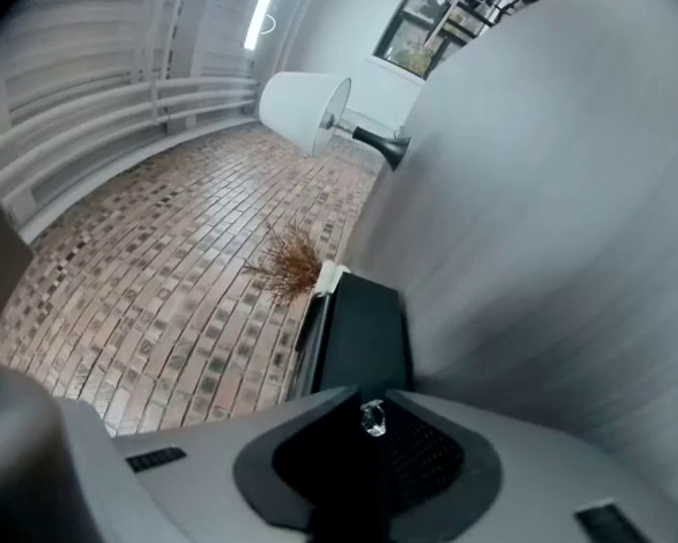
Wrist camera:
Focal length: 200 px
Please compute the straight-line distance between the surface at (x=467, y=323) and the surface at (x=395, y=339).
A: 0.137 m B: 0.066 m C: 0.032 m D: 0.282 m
B
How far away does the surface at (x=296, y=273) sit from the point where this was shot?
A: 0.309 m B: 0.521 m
B
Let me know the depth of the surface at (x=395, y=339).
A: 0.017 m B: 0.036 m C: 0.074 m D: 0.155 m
D
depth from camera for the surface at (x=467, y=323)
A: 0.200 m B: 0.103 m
B
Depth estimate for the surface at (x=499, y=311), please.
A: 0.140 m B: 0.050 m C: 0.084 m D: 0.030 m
C
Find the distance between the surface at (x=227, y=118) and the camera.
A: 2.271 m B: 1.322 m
A
